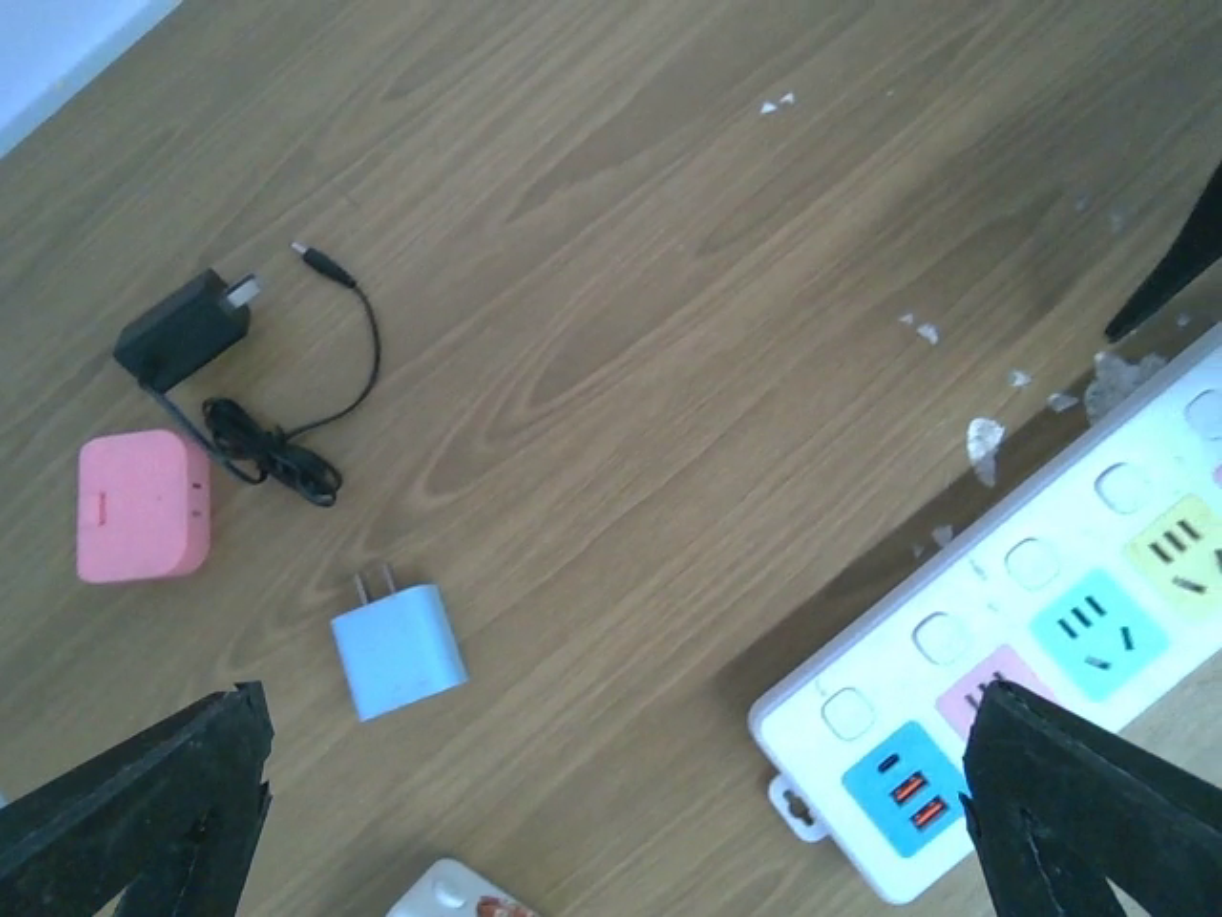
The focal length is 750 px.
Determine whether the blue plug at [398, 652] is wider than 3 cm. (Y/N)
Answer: Y
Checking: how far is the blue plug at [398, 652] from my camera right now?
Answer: 29.0 cm
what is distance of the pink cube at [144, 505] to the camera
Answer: 32.4 cm
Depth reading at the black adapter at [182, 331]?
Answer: 31.6 cm
